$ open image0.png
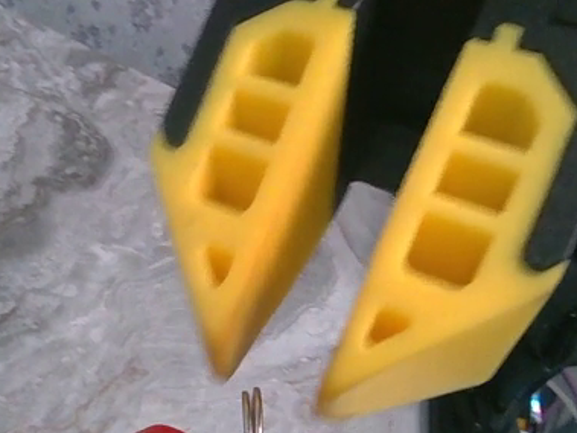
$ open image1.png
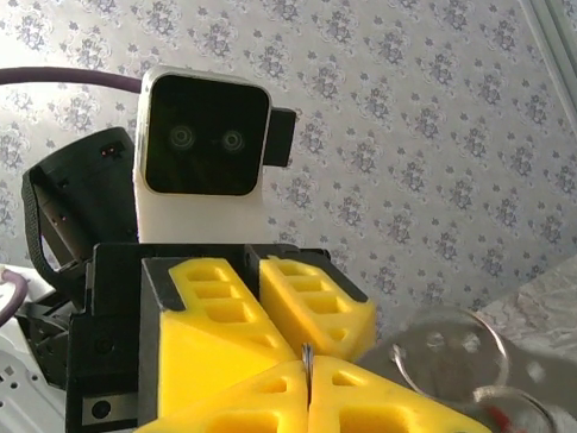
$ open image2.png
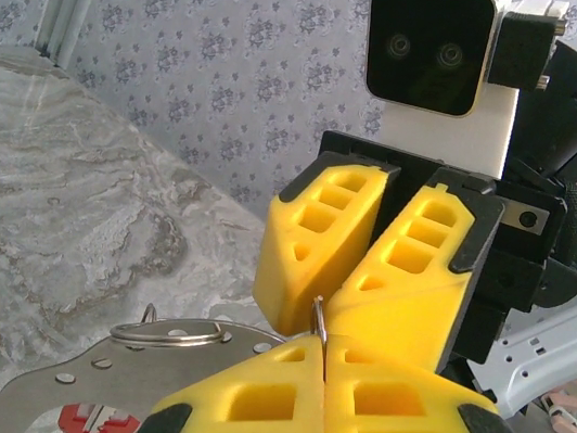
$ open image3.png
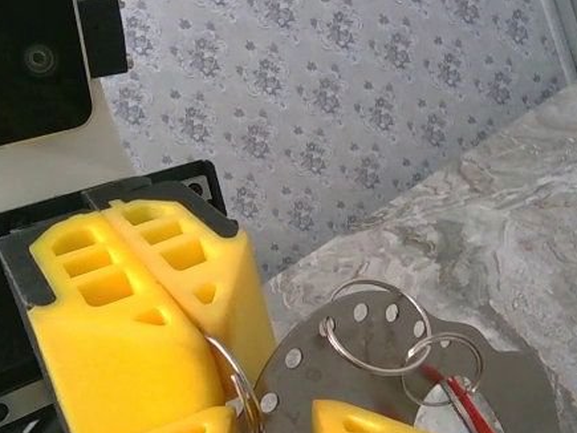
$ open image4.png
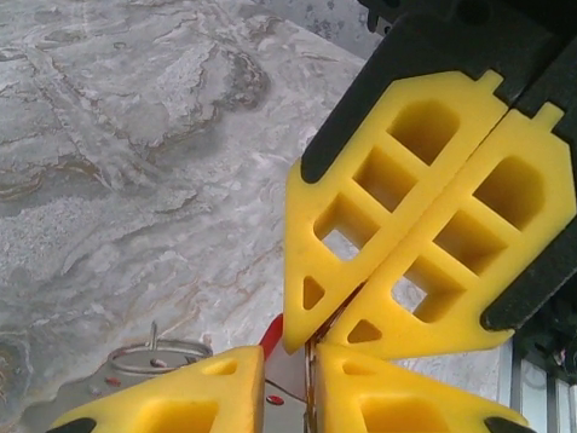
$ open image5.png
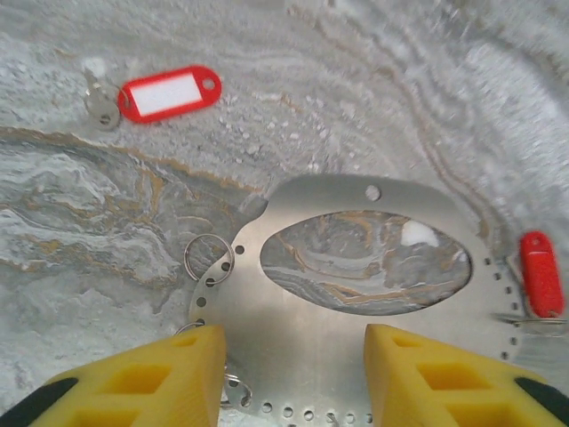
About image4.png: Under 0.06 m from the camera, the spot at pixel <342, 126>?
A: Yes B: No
B: No
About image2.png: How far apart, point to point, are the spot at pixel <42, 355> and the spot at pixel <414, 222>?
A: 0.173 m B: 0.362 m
B: 0.362 m
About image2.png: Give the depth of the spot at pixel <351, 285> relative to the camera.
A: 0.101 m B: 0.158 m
A: 0.101 m
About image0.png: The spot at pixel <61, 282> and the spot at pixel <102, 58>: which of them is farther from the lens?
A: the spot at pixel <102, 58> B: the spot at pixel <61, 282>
A: the spot at pixel <102, 58>
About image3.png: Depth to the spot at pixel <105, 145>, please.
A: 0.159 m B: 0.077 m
A: 0.159 m
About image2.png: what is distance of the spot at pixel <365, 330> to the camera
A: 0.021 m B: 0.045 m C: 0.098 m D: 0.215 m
C: 0.098 m
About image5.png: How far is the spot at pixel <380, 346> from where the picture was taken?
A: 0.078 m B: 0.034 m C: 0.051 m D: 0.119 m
A: 0.078 m
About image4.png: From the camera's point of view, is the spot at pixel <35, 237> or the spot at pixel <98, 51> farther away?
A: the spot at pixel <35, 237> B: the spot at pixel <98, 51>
B: the spot at pixel <98, 51>
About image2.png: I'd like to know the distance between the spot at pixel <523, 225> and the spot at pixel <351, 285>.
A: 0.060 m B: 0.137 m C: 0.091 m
C: 0.091 m
